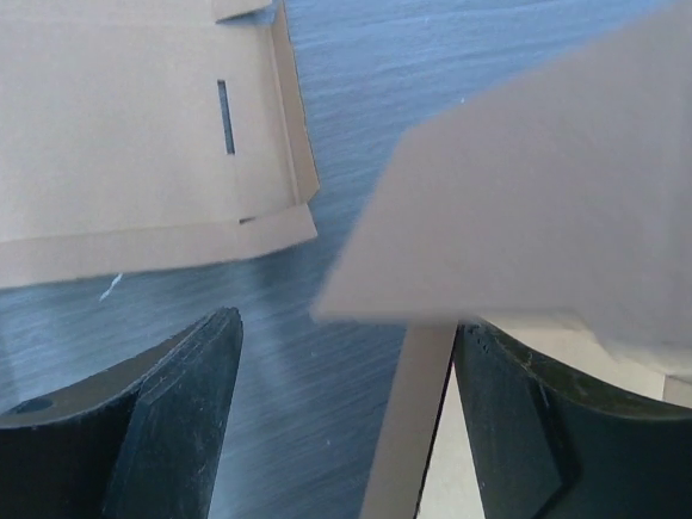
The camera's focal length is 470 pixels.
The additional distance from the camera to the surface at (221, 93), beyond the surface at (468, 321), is 150 millimetres.
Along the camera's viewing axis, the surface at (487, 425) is 113 millimetres out.
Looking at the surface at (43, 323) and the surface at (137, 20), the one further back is the surface at (137, 20).
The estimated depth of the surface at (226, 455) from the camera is 248 millimetres.
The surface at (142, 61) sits 276 millimetres from the camera.
